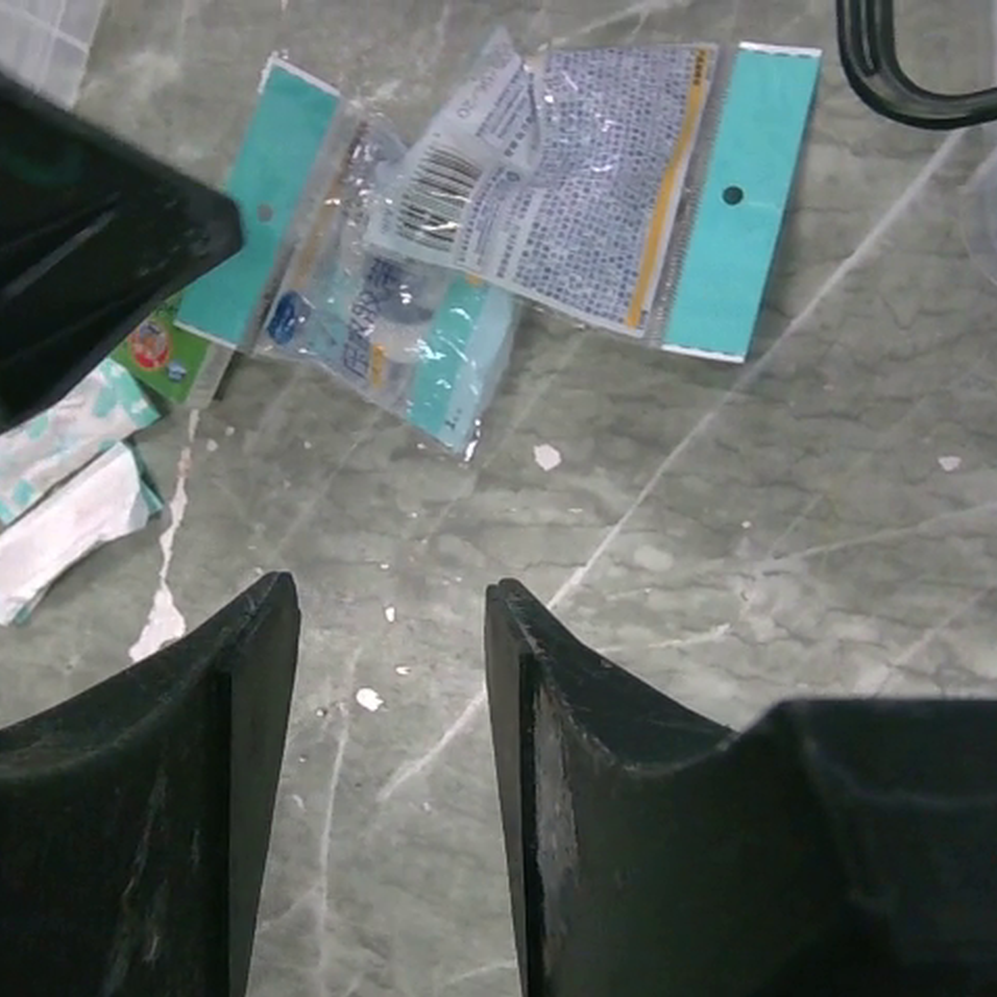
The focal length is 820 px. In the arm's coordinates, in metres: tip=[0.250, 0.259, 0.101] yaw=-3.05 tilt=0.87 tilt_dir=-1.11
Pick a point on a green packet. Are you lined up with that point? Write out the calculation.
Green packet: at (178, 363)
Spot straight below the gripper: (537, 530)
Offset right in the picture ≈ -0.106 m
Offset up in the picture ≈ 0.048 m
Picture right, in the arm's axes = (cos(yaw), sin(yaw)) = (cos(-3.05), sin(-3.05)) = (-0.996, -0.091)
Picture up, in the arm's axes = (-sin(yaw), cos(yaw)) = (0.091, -0.996)
Move = offset right × picture right + offset up × picture up = -0.106 × (-0.996, -0.091) + 0.048 × (0.091, -0.996) = (0.110, -0.038) m
Goal = tip + move = (0.250, 0.259) + (0.110, -0.038) = (0.360, 0.221) m
Length of the move = √(0.110² + (-0.038)²) = 0.116 m
Lined up (within 0.02 m)? 0.116 ≥ 0.02, so no
